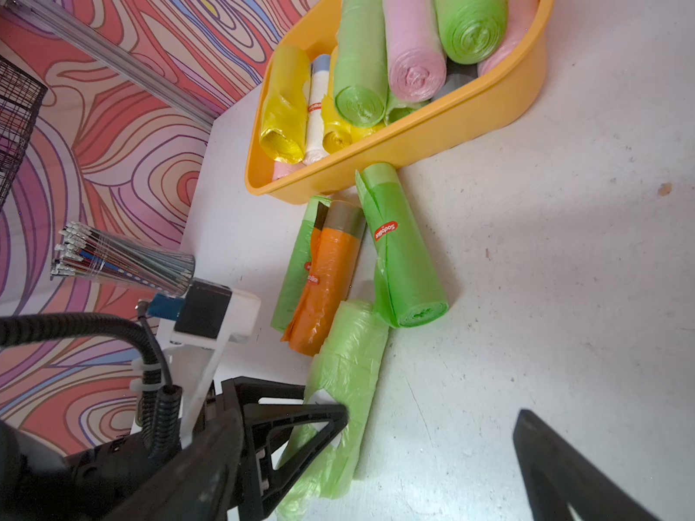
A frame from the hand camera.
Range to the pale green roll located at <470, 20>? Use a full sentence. The pale green roll located at <470, 20> appears at a camera distance of 20.4 centimeters.
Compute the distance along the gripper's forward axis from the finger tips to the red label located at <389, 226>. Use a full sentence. Along the tool axis, the red label located at <389, 226> sits beyond the tool tip by 17.9 centimeters.
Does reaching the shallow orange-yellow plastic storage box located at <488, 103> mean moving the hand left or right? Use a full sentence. To line up with the shallow orange-yellow plastic storage box, the gripper must shift right.
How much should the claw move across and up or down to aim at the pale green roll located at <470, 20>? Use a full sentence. The in-plane displacement between the gripper axis and the pale green roll located at <470, 20> amounts to 6.4 centimeters to the right and 13.7 centimeters up.
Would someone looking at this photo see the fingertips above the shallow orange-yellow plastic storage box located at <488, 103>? No.
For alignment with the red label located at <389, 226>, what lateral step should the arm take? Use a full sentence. For the fingers to line up with the red label located at <389, 226>, the hand should shift 0.9 centimeters to the right.
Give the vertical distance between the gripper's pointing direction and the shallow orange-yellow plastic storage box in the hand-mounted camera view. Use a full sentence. Aligning the fingers with the shallow orange-yellow plastic storage box, as seen in the wrist camera, takes a vertical move of 8.8 centimeters up.
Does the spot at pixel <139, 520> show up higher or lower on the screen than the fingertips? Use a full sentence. In the picture, the spot at pixel <139, 520> appears lower than the fingertips.
